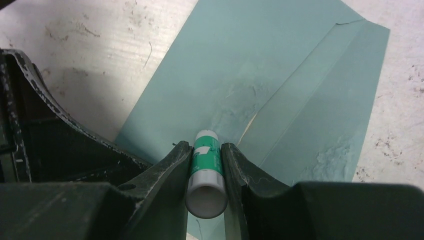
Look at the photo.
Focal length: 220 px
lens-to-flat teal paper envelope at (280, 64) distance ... 166 mm.
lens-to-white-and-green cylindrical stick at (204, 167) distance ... 109 mm.
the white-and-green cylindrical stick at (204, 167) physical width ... 17 mm.
